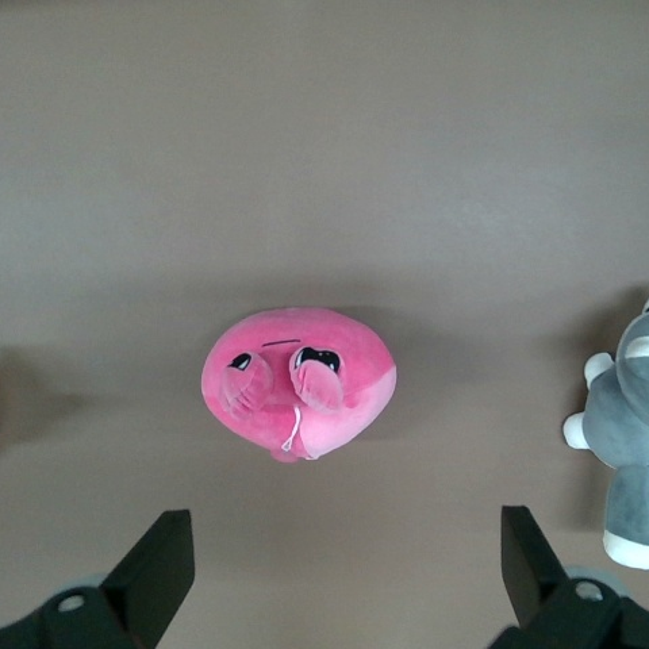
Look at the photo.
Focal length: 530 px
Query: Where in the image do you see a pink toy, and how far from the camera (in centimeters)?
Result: (302, 380), 41.0 centimetres
